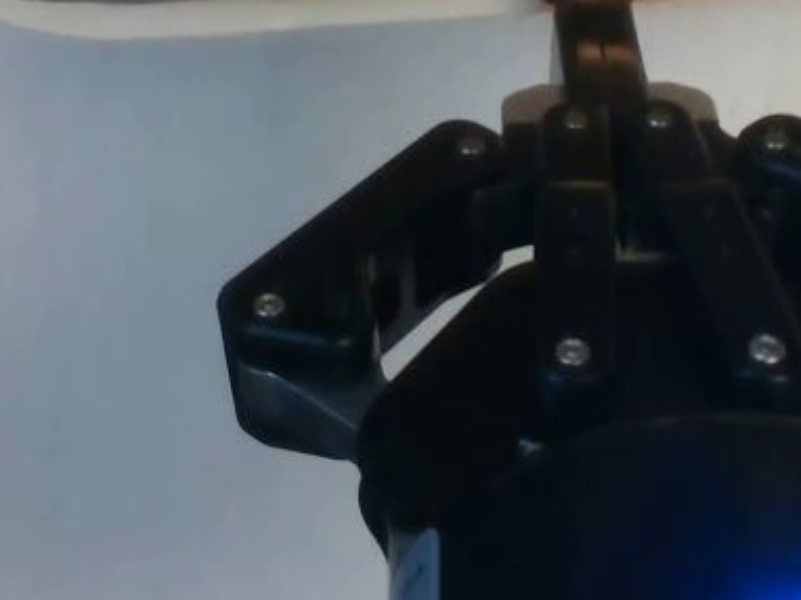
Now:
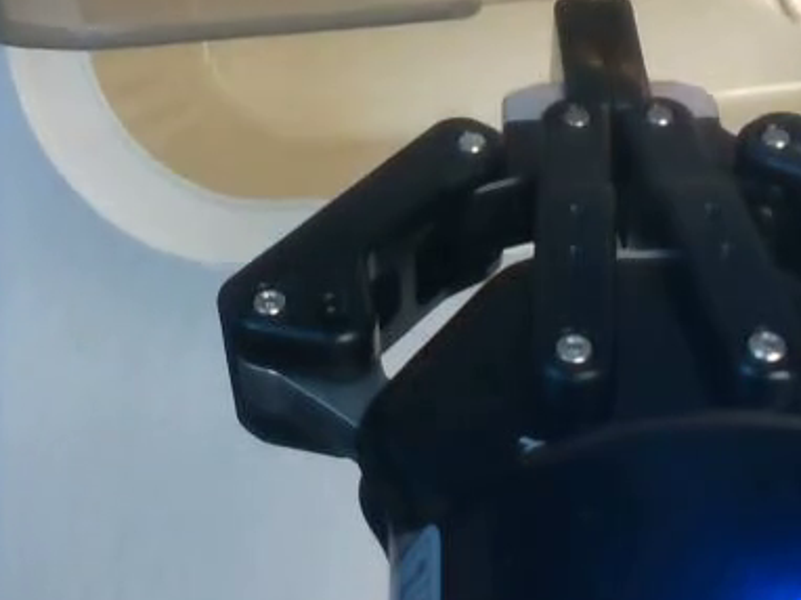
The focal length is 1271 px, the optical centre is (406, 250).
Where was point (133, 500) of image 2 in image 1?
[58, 286]
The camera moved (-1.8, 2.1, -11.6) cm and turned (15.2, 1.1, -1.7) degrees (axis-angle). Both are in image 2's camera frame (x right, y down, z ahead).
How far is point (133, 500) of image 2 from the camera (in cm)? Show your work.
In image 1: (58, 286)
Lens distortion: small
With the camera's turn undone = (58, 286) rotated by (-15.2, -1.1, 1.7) degrees = (10, 624)
Parallax in y = 624 − 500 = 124 px
Pixels from centre = 624 − 250 = 374 px
Depth = (focal length × move down − pixels from centre × move ahead) / parallax = (1271 × 2.1 − 374 × (-11.6)) / 124 = (2669.1 − (-4338.4)) / 124 = 7007.5 / 124 = 56.5 cm
